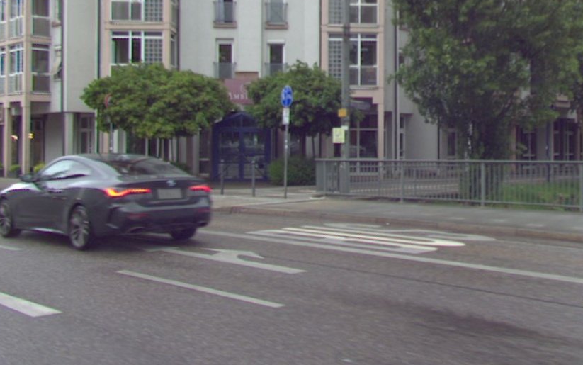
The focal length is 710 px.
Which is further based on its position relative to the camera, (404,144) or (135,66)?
(404,144)

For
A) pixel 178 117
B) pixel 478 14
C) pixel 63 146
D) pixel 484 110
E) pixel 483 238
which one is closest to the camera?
pixel 483 238

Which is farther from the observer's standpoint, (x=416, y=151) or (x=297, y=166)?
(x=416, y=151)

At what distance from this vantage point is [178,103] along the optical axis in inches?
1089

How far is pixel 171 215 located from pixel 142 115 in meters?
19.0

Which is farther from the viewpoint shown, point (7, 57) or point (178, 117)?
point (7, 57)

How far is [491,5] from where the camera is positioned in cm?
1925

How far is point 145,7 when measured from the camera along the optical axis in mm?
32228

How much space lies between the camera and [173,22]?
32702 millimetres

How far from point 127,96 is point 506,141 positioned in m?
14.5

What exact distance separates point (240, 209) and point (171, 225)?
3.65ft

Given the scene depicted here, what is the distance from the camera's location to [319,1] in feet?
107

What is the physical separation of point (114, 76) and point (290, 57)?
8181 millimetres

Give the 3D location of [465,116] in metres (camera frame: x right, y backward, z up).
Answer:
(5.50, -21.72, 1.98)

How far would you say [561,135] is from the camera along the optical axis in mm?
43340

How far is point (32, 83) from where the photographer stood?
122 ft

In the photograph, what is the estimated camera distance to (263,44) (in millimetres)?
33164

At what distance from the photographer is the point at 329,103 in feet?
87.6

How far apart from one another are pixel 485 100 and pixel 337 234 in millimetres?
10145

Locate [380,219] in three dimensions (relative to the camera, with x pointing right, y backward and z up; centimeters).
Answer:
(175, -1390, -71)

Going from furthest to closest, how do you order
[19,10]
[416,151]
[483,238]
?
[19,10], [416,151], [483,238]

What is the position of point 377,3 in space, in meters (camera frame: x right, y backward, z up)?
(3.87, -31.23, 7.82)

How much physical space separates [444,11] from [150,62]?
1660cm
